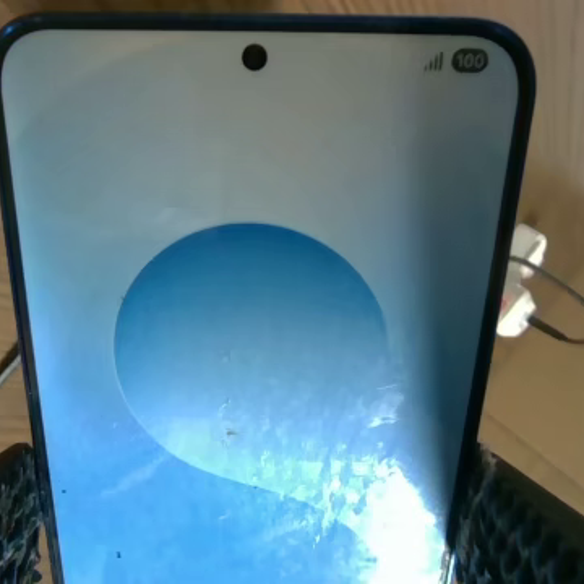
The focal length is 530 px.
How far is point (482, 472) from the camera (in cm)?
8.6
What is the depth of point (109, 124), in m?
0.070
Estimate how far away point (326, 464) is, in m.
0.085
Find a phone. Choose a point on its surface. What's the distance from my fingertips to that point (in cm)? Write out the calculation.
Where the fingertips would meet: pixel (255, 479), depth ~ 9.5 cm
Phone: pixel (261, 163), depth ~ 7.1 cm
Forward = object depth - fingertip depth = 7.1 - 9.5 = -2.4 cm
Right of the fingertips ~ 0.1 cm
Down from the fingertips ~ -5.1 cm
Straight-line distance = sqrt(forward**2 + right**2 + down**2) = sqrt((-2.4)**2 + 0.1**2 + (-5.1)**2) = 5.6 cm
